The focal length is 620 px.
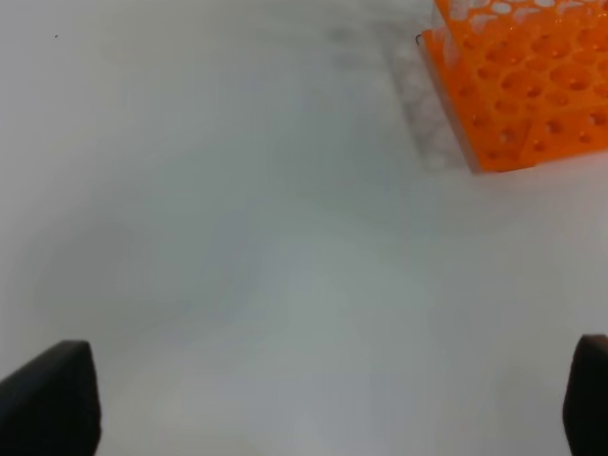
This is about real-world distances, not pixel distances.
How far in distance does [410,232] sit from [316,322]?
0.095 metres

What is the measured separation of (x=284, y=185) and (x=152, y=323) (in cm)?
13.7

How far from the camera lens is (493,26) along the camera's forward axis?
469mm

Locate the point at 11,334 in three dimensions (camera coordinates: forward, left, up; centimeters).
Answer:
(39.7, 18.4, -6.7)

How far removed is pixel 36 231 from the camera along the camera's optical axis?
439 millimetres

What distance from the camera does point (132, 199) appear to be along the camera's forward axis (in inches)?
17.80

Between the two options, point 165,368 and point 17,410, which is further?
point 165,368

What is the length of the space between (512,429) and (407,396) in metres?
0.061

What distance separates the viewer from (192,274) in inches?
16.39

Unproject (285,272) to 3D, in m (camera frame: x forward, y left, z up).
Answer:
(0.415, 0.013, -0.030)

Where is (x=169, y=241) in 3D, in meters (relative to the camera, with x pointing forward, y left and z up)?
(0.432, 0.093, -0.009)

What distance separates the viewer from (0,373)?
38.5cm

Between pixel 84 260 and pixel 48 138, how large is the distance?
0.121 meters

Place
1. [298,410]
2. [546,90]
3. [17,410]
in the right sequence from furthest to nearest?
[546,90] → [298,410] → [17,410]

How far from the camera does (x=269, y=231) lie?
0.434 meters

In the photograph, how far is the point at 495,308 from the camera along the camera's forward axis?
0.394 metres

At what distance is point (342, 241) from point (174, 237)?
11.7 cm

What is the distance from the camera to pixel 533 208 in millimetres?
437

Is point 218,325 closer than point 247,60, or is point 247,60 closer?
point 218,325

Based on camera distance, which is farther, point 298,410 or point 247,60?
point 247,60

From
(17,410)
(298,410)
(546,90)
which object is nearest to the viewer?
(17,410)

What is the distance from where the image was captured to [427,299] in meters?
0.400

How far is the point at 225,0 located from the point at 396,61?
0.172 m
